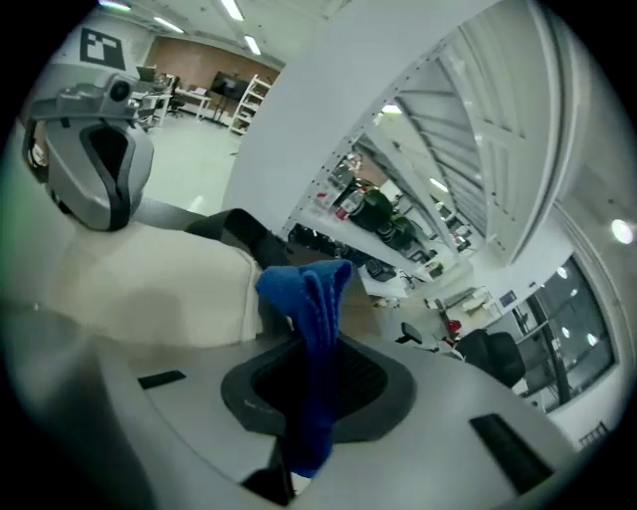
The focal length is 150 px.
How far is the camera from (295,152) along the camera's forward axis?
1.102 ft

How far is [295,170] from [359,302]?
415 millimetres

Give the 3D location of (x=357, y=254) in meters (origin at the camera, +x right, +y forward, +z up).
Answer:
(0.312, 1.293, 0.013)

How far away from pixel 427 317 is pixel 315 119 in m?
4.100

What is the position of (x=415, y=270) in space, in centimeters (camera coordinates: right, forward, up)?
(90.7, 131.9, -14.0)

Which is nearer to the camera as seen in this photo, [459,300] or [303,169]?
[303,169]

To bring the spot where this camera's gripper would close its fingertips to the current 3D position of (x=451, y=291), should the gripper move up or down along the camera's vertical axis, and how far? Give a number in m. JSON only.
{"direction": "down", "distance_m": 0.997}

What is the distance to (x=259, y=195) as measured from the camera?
0.405 m

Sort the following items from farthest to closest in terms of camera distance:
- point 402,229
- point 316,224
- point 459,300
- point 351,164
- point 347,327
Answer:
point 459,300 → point 402,229 → point 316,224 → point 351,164 → point 347,327

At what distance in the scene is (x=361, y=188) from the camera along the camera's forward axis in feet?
2.087

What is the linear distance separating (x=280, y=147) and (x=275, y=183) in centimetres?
10.0

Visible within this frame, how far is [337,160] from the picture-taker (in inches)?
17.70

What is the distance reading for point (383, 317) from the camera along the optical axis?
76.69 inches

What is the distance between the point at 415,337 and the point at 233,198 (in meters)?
1.106

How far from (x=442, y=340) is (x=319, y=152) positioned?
1.028 meters

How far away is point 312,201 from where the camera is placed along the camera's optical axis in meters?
0.603

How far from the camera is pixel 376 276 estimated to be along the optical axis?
58.96 inches

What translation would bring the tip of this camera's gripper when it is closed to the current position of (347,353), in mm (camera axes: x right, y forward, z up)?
(22, -27, -5)

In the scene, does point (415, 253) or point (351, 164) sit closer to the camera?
point (351, 164)

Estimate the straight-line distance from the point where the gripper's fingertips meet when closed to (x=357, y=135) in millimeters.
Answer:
525

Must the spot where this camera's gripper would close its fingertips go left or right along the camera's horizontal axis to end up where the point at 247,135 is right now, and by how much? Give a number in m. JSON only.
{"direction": "left", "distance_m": 0.169}

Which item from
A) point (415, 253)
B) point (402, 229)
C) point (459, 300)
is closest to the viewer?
point (402, 229)

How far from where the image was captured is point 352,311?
1.266 feet

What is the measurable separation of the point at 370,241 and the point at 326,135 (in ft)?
2.411

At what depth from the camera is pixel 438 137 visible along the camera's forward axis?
2.314ft

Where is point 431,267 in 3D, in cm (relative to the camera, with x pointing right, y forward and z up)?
(128.1, 153.1, -13.3)

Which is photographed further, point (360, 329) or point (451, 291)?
point (451, 291)
